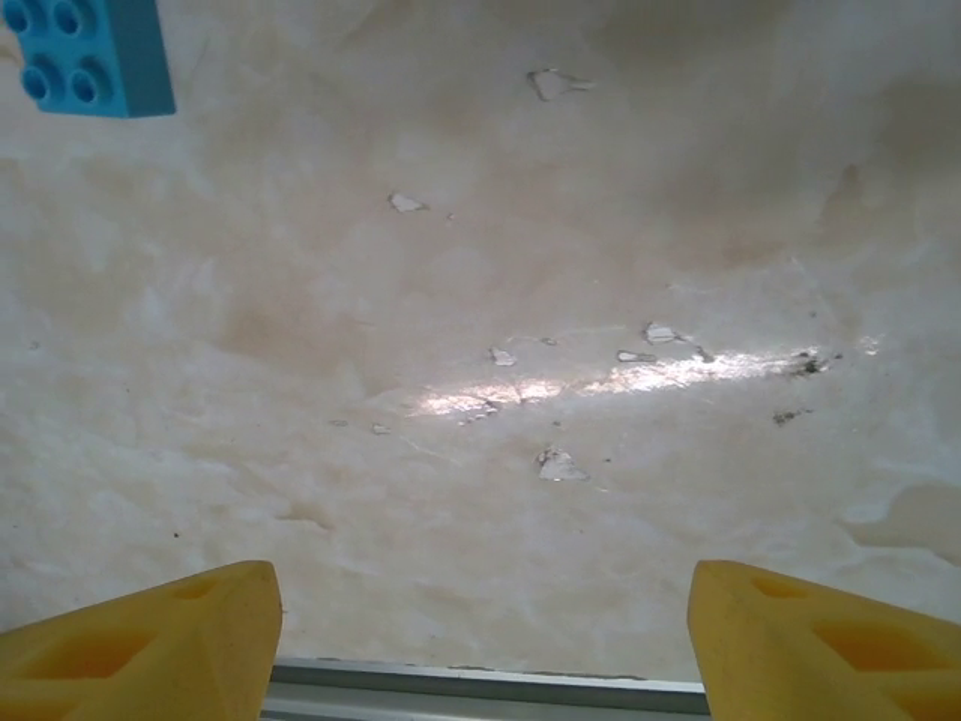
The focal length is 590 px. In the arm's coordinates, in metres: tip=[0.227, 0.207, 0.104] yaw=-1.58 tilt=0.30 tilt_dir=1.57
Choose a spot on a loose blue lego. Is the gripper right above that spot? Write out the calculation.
Loose blue lego: pixel (90, 57)
Going straight down, the gripper lands at: (576, 349)
Offset right in the image ≈ -0.131 m
Offset up in the image ≈ 0.080 m
Image right, in the arm's axes = (cos(yaw), sin(yaw)) = (cos(-1.58), sin(-1.58)) = (-0.009, -1.000)
Image up, in the arm's axes = (-sin(yaw), cos(yaw)) = (1.000, -0.009)
Move = offset right * image right + offset up * image up = -0.131 * (-0.009, -1.000) + 0.080 * (1.000, -0.009) = (0.081, 0.130) m
Goal = tip + move = (0.227, 0.207) + (0.081, 0.130) = (0.308, 0.337) m
Distance to move = sqrt(0.081^2 + 0.130^2) = 0.153 m
Lined up (within 0.02 m)? 0.153 >= 0.02, so no
